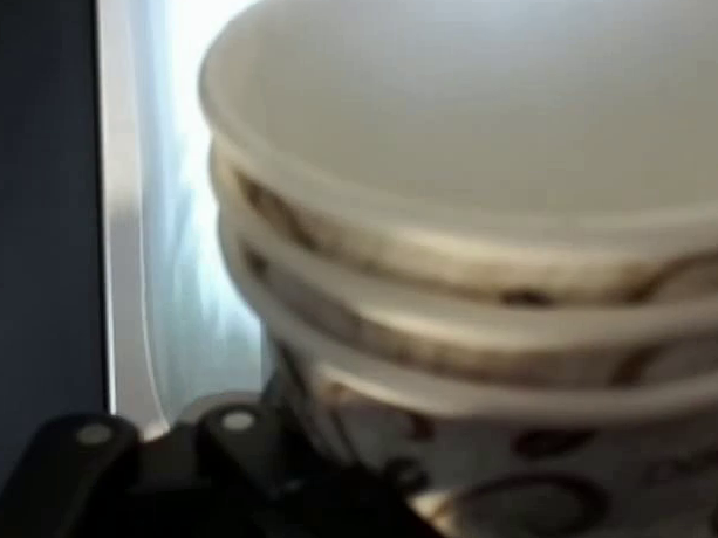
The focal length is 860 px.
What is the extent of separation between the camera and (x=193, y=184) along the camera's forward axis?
0.837 feet

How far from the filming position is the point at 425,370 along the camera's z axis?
0.094 m

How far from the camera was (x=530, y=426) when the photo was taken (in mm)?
93

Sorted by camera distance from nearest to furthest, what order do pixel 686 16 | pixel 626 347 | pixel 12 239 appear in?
pixel 626 347 → pixel 686 16 → pixel 12 239

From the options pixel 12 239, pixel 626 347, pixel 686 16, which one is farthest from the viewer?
pixel 12 239

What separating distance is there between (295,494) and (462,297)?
0.096ft

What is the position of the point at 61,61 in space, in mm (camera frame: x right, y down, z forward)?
(-90, -63, 257)

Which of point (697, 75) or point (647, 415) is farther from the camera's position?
point (697, 75)

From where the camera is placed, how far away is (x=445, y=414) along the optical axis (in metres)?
0.095

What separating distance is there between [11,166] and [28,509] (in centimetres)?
18.1

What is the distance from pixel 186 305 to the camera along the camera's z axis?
254mm

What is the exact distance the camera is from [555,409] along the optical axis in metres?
0.091

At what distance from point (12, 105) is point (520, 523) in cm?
21.3

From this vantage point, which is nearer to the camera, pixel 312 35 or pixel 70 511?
pixel 70 511

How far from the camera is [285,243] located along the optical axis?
3.82 inches

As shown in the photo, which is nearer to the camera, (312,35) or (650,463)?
(650,463)

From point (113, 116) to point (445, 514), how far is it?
187 mm

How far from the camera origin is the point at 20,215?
254mm

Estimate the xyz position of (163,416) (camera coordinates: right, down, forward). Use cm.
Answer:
(-5.8, 4.4, 25.2)

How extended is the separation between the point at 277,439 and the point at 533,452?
37mm

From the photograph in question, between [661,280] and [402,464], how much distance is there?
1.51 inches

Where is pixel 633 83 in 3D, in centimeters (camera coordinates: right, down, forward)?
(4.7, -3.2, 14.9)

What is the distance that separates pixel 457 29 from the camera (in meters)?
0.152
